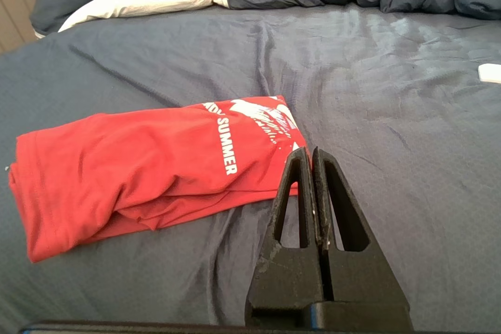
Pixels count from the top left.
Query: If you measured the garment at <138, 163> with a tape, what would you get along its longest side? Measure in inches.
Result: 11.6 in
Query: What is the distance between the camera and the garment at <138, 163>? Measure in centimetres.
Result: 28.8 cm
